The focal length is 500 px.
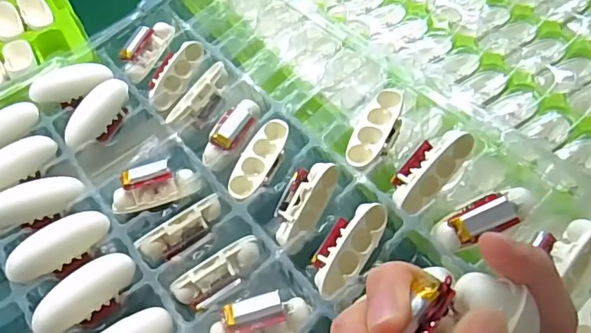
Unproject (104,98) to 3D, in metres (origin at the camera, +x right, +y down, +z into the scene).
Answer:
(-0.155, -0.055, 0.398)

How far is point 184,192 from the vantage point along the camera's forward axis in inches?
14.19

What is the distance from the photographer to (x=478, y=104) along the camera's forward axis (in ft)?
1.37

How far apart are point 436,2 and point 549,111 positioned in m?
0.16

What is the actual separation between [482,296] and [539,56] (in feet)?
1.19

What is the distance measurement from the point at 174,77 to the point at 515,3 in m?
0.33

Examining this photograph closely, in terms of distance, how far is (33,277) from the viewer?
1.045 feet

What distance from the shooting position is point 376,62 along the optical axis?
0.45 m

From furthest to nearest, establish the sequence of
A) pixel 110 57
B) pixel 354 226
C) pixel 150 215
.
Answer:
pixel 110 57 → pixel 150 215 → pixel 354 226

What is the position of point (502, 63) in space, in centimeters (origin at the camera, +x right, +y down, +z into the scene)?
(17.8, -8.9, 44.1)

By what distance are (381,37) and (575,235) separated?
255 mm

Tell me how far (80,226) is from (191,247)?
0.250 feet

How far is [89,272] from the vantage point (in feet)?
1.02

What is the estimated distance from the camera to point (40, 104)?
0.40 meters

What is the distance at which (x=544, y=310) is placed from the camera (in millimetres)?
154

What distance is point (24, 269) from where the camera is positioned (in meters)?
0.32

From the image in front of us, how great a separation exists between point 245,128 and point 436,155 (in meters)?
0.14

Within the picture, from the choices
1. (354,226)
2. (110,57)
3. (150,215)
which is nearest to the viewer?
(354,226)

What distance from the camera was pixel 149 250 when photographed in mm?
331

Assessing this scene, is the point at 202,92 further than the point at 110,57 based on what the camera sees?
No

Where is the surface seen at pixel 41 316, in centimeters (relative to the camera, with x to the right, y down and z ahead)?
(-15.0, 8.8, 29.3)

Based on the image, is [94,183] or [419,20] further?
[419,20]

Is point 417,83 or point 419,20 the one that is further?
point 419,20
